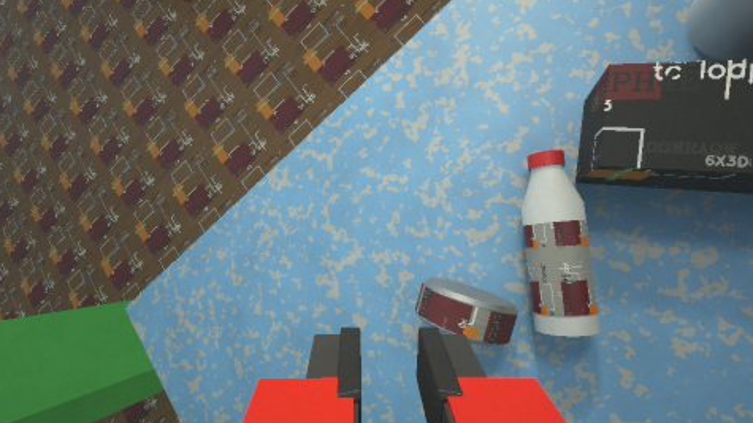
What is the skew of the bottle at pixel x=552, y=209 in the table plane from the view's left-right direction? Roughly 85°.
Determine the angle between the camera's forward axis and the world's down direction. Roughly 18°.
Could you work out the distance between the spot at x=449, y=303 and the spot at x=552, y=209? Roughly 4.6 in.
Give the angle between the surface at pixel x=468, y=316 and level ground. Roughly 6°.
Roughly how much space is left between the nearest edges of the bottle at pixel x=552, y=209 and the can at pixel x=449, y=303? Roughly 0.6 in.
